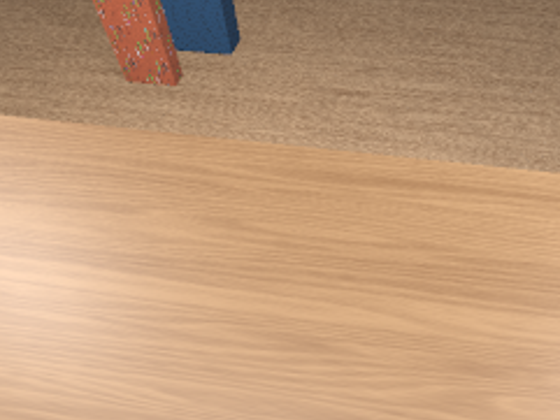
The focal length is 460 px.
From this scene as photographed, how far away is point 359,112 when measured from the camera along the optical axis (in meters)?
1.31

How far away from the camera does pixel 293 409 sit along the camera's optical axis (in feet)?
0.49

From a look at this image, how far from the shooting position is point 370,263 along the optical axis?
18.7cm

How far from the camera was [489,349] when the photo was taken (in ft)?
0.51

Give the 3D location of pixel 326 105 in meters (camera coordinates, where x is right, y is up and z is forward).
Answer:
(0.145, 0.294, 1.345)

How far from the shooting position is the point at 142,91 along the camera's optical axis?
1.47m

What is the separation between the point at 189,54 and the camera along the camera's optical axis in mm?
1595

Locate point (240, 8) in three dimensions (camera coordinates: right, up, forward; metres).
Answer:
(-0.125, 0.726, 1.792)

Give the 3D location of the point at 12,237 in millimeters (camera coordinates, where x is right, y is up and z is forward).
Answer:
(-115, -14, 219)

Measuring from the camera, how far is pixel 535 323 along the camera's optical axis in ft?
0.52

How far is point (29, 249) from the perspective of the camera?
21.4 cm

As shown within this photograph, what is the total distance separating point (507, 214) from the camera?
0.646ft
